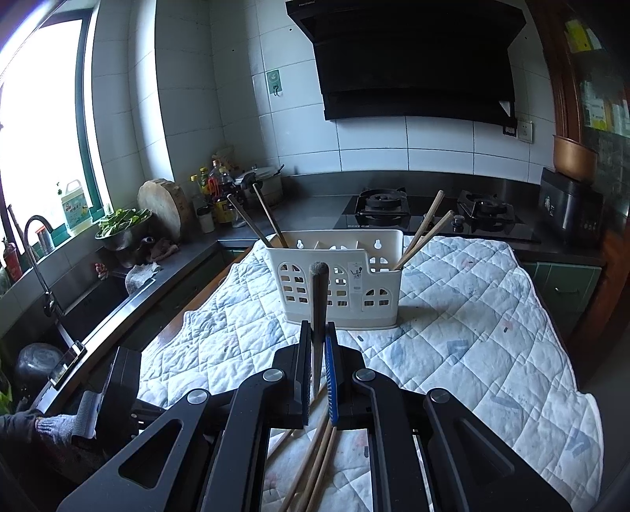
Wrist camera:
- point-to-point distance the spot at pixel (226, 101)–the dark chopstick at (318, 300): 143.5 centimeters
- range to the spot at pixel (176, 212): 79.5 centimeters
- 3D distance between the spot at pixel (354, 421) and the spot at pixel (210, 352): 36.4 centimeters
- how much farther the spot at pixel (226, 101) is than the spot at pixel (492, 417): 86.4 centimeters
- farthest of the spot at pixel (354, 421) and the dark chopstick at (318, 300): the dark chopstick at (318, 300)
- viewer distance to the spot at pixel (387, 177): 103.6 centimeters
- the spot at pixel (481, 150) rearward offset from the spot at pixel (210, 352): 45.4 centimeters
- real distance the spot at pixel (176, 212) to the spot at pixel (492, 417): 102.8 centimeters
